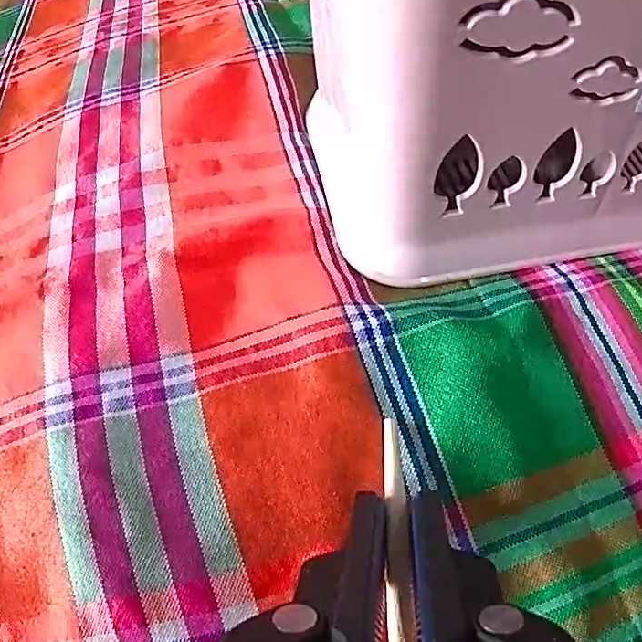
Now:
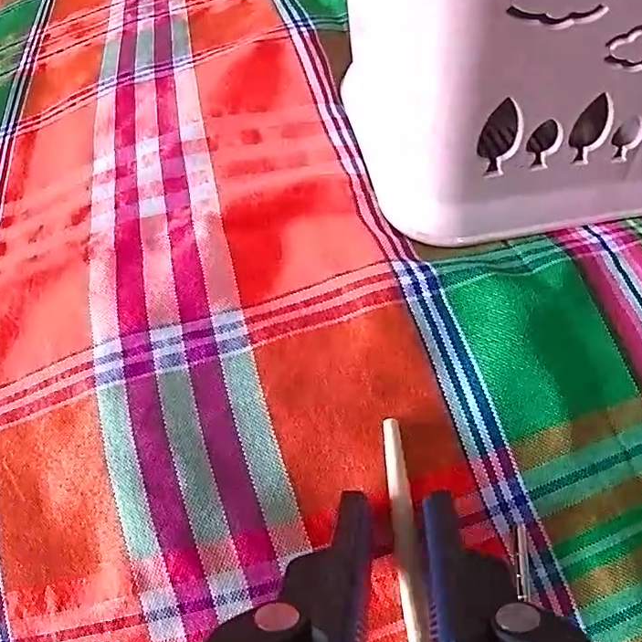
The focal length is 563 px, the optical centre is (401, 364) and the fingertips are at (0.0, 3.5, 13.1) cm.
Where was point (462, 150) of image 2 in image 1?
[418, 189]
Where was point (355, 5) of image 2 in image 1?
[317, 31]
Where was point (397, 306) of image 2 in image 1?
[348, 353]
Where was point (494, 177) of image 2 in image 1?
[454, 216]
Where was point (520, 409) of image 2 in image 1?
[472, 463]
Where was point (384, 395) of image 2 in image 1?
[331, 447]
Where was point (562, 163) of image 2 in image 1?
[527, 201]
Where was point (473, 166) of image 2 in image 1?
[431, 206]
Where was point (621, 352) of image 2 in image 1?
[583, 401]
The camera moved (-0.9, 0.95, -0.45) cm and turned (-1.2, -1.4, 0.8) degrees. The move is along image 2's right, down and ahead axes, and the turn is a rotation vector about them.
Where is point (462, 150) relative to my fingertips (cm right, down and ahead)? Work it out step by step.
Match in image 1: (418, 189)
Lens distortion: too large to triangulate
Depth by eye ≈ 13.8 cm
Right of the camera ≈ 1.6 cm
Down from the camera ≈ -5.6 cm
From the fingertips = (right, down, depth) - fingertips = (1.6, -5.6, 13.8) - (0.0, 3.5, 13.1) = (1.6, -9.1, 0.7) cm
Would closing now pinch that exact spot? no
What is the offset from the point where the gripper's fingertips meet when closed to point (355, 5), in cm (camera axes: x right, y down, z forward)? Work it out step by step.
Match in image 1: (317, 31)
Lens distortion: too large to triangulate
Depth by eye ≈ 15.4 cm
Right of the camera ≈ -1.5 cm
Down from the camera ≈ -11.6 cm
From the fingertips = (right, down, depth) - fingertips = (-1.5, -11.6, 15.4) - (0.0, 3.5, 13.1) = (-1.5, -15.1, 2.3) cm
Would closing now pinch that exact spot? no
